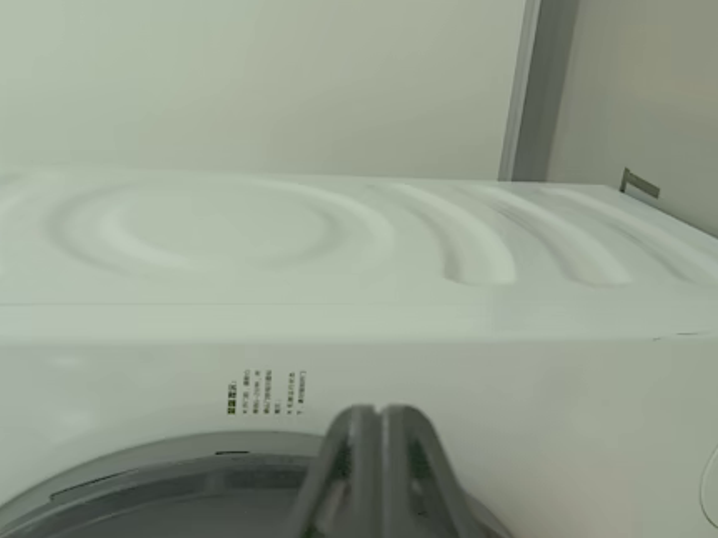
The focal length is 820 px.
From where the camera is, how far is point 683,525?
1.618ft

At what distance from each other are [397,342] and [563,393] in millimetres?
101

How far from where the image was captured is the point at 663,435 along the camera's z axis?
1.562ft

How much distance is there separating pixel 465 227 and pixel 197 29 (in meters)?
0.446

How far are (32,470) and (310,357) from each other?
168 mm

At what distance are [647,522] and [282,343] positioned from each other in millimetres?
252

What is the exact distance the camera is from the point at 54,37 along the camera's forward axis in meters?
0.917

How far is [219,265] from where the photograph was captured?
543mm

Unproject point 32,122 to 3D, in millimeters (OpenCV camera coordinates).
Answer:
(-356, -156, 934)

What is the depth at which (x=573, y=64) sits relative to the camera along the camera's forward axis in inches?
42.49

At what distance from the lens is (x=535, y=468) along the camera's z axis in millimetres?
471

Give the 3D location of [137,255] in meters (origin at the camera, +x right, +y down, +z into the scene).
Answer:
(-0.148, -0.008, 0.557)

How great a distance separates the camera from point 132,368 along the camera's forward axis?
1.430ft

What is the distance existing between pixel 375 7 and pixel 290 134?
0.160 metres

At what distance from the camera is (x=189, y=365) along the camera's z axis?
0.438 m

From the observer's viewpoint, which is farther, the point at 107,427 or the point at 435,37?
the point at 435,37

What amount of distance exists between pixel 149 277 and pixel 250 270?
64 mm

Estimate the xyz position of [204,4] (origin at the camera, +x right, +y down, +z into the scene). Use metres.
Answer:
(-0.164, -0.274, 0.928)

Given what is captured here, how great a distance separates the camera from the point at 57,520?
433 millimetres
